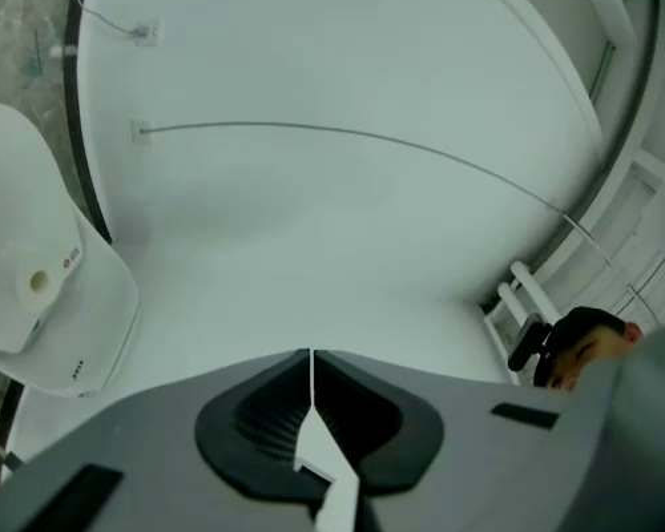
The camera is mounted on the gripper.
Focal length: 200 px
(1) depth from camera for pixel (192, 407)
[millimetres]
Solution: 51 millimetres.
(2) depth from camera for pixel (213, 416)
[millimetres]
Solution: 50 millimetres.
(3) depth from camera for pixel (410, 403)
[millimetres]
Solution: 60 millimetres.
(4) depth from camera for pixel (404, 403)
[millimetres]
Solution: 60 millimetres.
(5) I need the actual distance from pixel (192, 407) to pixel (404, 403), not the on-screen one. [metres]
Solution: 0.072 metres.
